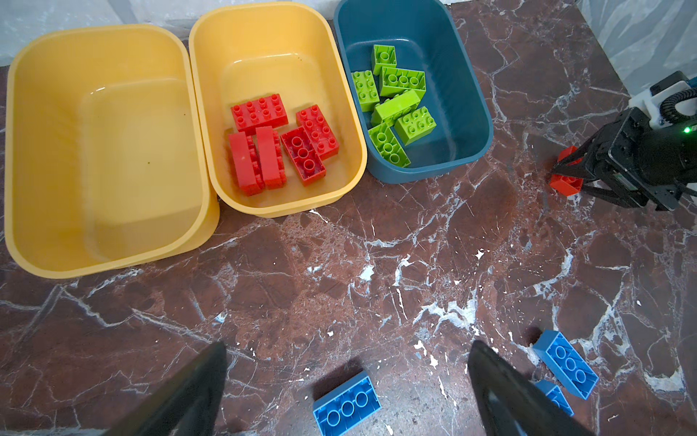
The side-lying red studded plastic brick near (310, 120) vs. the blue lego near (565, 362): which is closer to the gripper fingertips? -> The side-lying red studded plastic brick.
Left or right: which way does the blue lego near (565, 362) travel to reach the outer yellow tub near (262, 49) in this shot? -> Left.
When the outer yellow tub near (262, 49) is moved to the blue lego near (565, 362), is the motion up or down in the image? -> Down.
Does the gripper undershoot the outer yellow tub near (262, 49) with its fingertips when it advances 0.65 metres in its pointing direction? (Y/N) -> N.
